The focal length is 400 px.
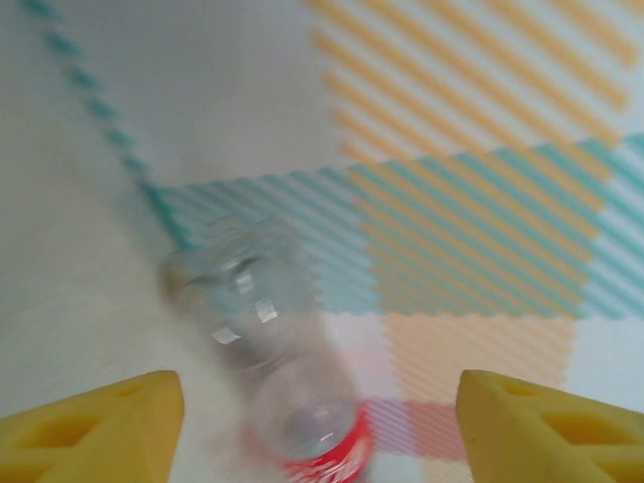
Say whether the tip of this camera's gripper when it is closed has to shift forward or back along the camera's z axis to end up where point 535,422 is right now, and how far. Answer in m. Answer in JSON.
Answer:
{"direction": "back", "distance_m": 0.027}

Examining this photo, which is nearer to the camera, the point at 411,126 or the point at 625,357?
the point at 411,126

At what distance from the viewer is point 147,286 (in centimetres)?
15.9

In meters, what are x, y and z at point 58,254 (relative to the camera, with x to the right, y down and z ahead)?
(-0.082, 0.004, 0.125)

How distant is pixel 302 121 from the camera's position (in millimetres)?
139

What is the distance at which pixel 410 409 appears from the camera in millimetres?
258

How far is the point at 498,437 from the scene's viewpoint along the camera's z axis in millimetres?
74

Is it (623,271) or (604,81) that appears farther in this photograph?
(623,271)

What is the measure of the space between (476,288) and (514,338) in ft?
0.128

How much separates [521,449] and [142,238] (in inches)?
5.70

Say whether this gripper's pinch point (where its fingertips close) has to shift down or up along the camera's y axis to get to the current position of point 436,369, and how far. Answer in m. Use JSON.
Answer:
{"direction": "down", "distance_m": 0.036}

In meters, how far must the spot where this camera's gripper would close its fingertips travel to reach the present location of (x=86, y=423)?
0.048

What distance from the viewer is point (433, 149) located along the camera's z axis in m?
0.134

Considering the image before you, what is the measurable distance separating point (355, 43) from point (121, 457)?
11.8 centimetres

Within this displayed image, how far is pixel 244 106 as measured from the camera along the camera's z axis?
5.54 inches

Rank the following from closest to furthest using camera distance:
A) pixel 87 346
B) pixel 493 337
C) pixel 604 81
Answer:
pixel 604 81 < pixel 87 346 < pixel 493 337

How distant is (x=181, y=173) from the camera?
169 millimetres

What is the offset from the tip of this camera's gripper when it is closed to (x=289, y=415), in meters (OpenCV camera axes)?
(-0.017, 0.067, 0.140)

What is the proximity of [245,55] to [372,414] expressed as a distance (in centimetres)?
24.0

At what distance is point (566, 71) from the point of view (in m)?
0.109

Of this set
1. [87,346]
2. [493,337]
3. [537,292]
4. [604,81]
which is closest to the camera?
[604,81]

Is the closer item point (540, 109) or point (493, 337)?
point (540, 109)

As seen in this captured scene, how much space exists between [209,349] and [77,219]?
0.303 ft

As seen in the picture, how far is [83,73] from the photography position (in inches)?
5.56

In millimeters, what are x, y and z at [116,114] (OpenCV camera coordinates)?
(-78, -50, 153)

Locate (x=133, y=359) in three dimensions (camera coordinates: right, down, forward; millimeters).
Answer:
(-70, 45, 151)

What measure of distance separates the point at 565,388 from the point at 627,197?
121 millimetres
